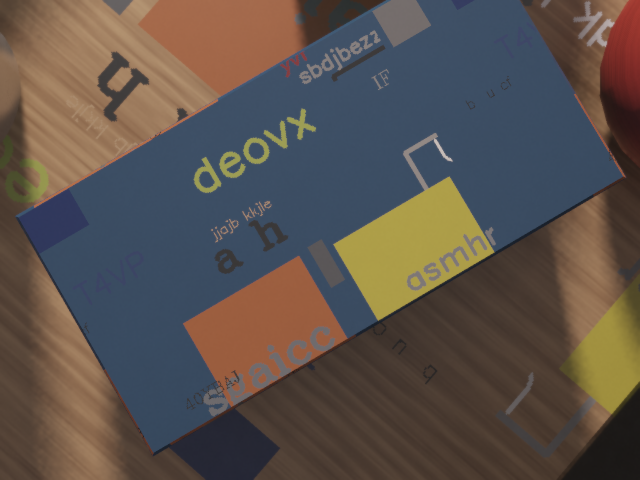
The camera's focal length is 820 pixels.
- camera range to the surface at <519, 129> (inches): 7.9
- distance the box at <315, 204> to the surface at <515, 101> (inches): 2.2
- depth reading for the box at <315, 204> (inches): 7.9
